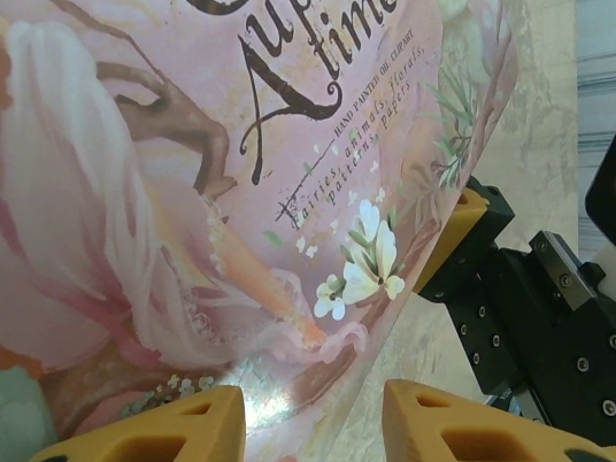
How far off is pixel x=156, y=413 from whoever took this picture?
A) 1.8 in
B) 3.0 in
B
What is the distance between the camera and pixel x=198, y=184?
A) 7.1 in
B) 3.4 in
B
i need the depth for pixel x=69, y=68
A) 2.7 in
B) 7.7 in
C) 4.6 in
A
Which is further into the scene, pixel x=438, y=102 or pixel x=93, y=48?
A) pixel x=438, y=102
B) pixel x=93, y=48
A
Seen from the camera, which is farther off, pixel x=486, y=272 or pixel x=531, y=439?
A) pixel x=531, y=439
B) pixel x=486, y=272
B
